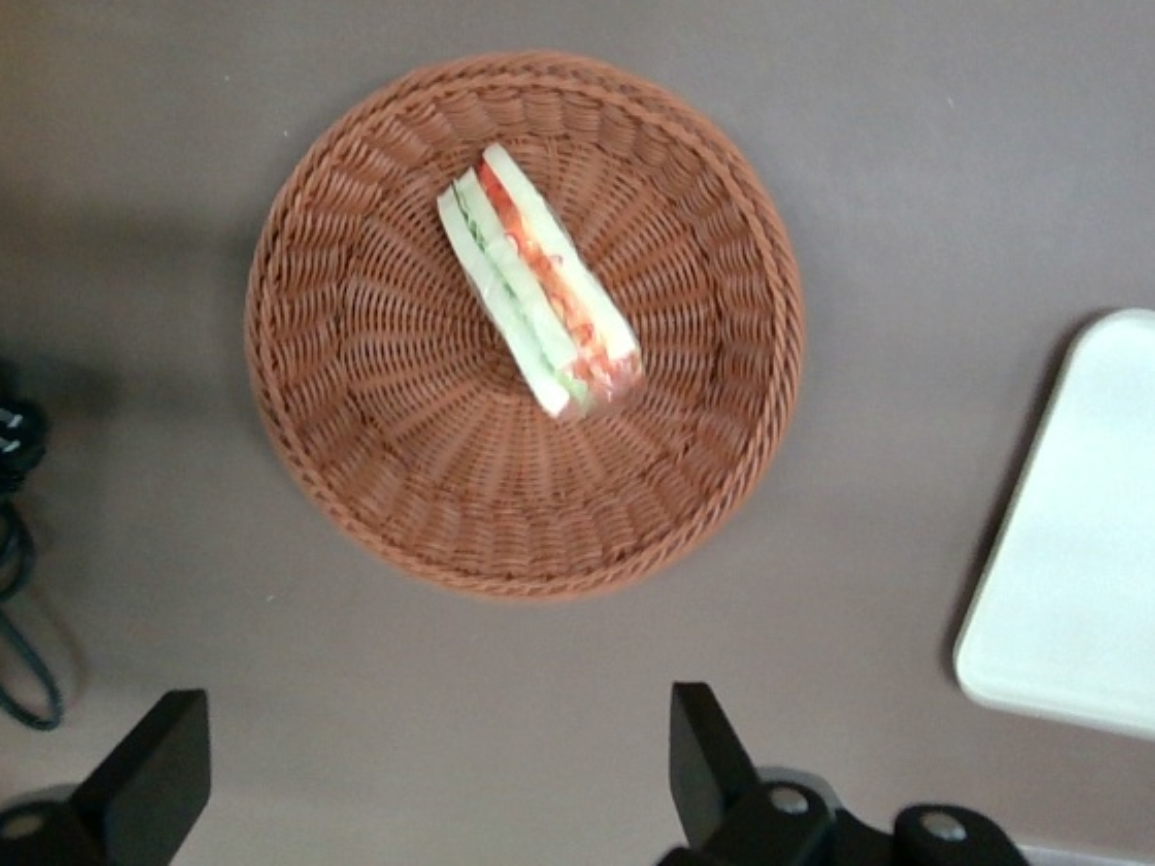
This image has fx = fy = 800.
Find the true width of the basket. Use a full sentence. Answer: To fit around the basket, the fingers should spread 29.1 cm.
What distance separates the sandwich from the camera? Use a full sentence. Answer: The z-distance from the camera to the sandwich is 37.1 cm.
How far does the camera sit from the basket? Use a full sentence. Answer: The distance from the camera to the basket is 44.7 cm.
